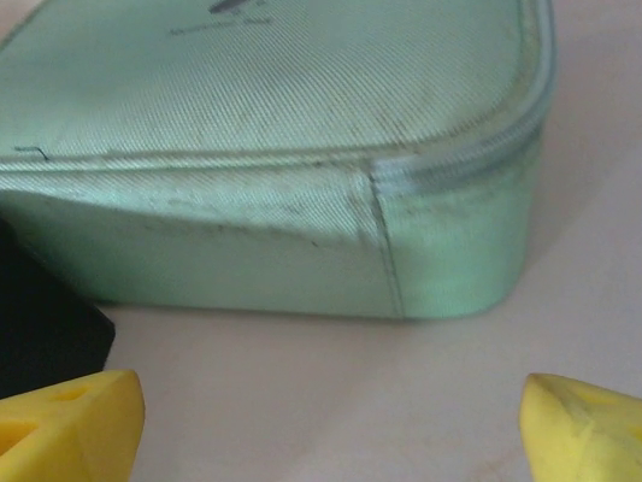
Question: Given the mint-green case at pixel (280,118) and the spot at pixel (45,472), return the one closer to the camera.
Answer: The closer one is the spot at pixel (45,472).

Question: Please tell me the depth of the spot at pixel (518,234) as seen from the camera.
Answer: Its depth is about 16.3 cm.

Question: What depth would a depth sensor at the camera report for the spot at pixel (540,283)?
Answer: 19.2 cm or so.

